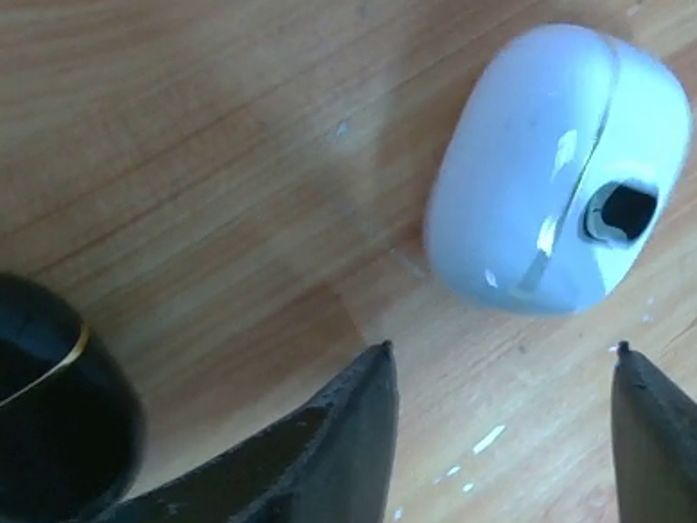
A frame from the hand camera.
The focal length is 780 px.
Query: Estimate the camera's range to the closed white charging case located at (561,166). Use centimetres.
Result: Roughly 11.9 cm.
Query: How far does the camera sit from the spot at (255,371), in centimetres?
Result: Roughly 14.7 cm.
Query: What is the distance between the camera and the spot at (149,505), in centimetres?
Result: Roughly 8.3 cm.
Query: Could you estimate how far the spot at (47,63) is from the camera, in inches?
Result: Roughly 4.6 in.
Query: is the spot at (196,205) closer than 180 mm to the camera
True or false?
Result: True.
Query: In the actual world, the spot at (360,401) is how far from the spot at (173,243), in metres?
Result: Roughly 0.040 m.
